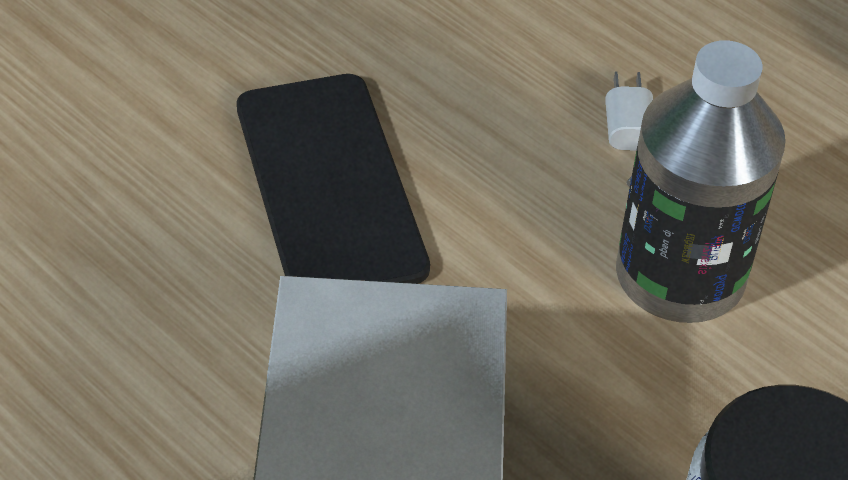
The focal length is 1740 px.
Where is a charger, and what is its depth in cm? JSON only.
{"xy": [626, 113], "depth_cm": 94.6}
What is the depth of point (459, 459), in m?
0.719
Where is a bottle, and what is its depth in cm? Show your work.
Position in the image: (700, 189)
Opposite edges: (634, 164), (770, 198)
Span in pixels = √((770 - 634)² + (198 - 164)²) = 140 px
Physical span ≈ 6.6 cm
Distance from the camera = focal length · physical span / span in pixels = 1740 · 6.6 / 140 = 82.0 cm
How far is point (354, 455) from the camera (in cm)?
71.9
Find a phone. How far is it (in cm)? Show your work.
Position in the image: (331, 182)
Opposite edges: (265, 206), (396, 168)
Span in pixels = √((396 - 265)² + (206 - 168)²) = 136 px
Physical span ≈ 7.3 cm
Distance from the camera = focal length · physical span / span in pixels = 1740 · 7.3 / 136 = 93.4 cm
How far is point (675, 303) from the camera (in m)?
0.868
